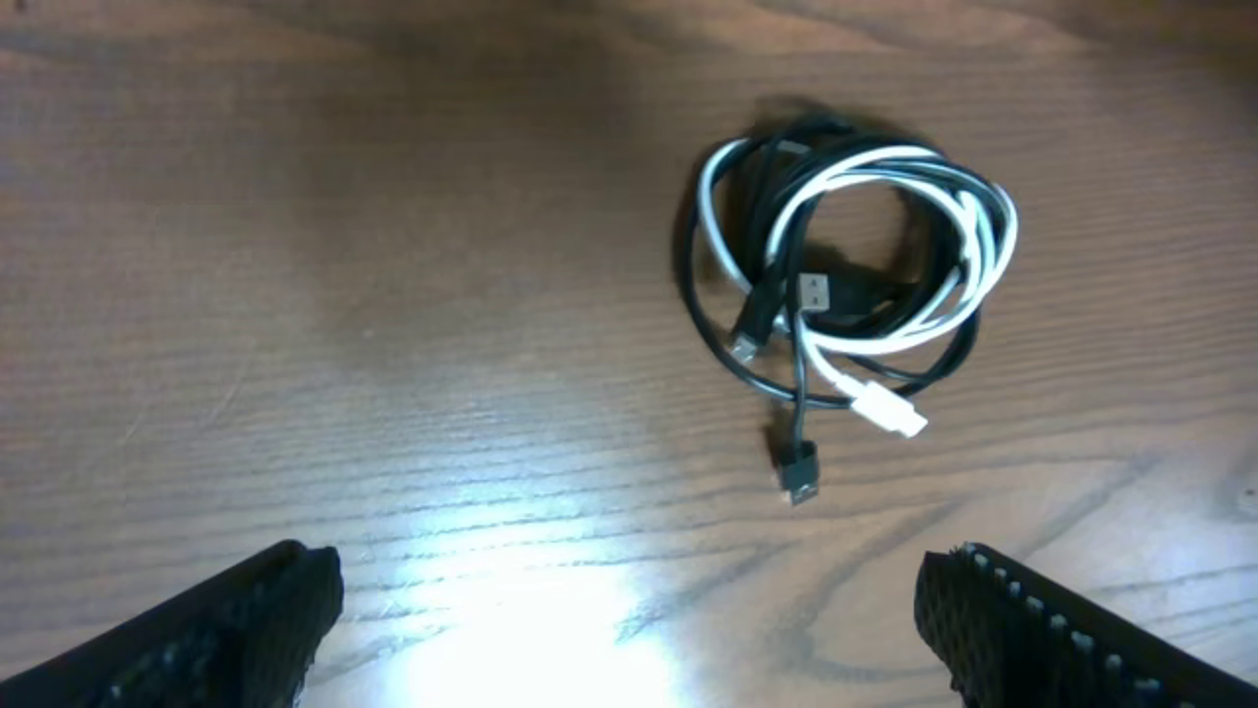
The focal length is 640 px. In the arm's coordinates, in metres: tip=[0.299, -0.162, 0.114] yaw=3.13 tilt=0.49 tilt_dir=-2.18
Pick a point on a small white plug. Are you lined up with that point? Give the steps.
Small white plug: at (879, 406)
Going straight down, the gripper lands at: (523, 434)
Offset right in the picture: about 0.106 m
Offset up in the picture: about 0.012 m
Picture right, in the arm's axes = (cos(yaw), sin(yaw)) = (cos(3.13), sin(3.13)) = (-1.000, 0.012)
Picture up, in the arm's axes = (-sin(yaw), cos(yaw)) = (-0.012, -1.000)
Move = offset right * picture right + offset up * picture up = 0.106 * (-1.000, 0.012) + 0.012 * (-0.012, -1.000) = (-0.106, -0.011) m
New position = tip + move = (0.299, -0.162) + (-0.106, -0.011) = (0.193, -0.173) m
Distance to move = sqrt((-0.106)^2 + (-0.011)^2) = 0.107 m
Lined up (within 0.02 m)? 0.107 >= 0.02, so no
